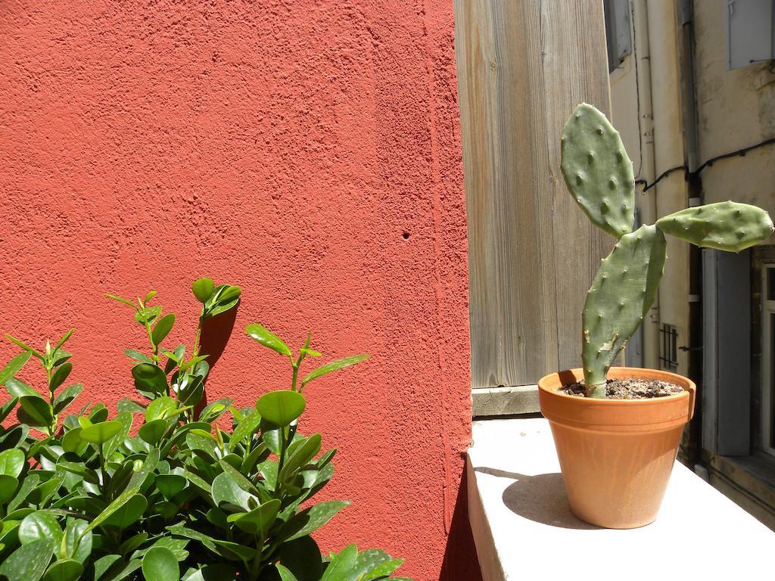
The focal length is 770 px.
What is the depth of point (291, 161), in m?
0.868
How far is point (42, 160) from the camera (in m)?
0.834
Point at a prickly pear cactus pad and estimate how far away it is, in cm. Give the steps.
Pixel: (620, 301)
Endpoints: (587, 396), (649, 225)
Size in the image = √((649 − 587)² + (396 − 225)²) = 182 px
Physical size ≈ 18.3 cm
Distance from the camera = focal length × physical size ÷ size in the image = 770 × 18.3 ÷ 182 = 77.4 cm
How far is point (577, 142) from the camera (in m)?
0.794
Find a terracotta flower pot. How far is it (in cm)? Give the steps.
Pixel: (616, 446)
Endpoints: (611, 367), (620, 526)
Size in the image = √((620 − 611)² + (526 − 367)²) = 159 px
Physical size ≈ 15.2 cm
Distance from the camera = focal length × physical size ÷ size in the image = 770 × 15.2 ÷ 159 = 73.6 cm
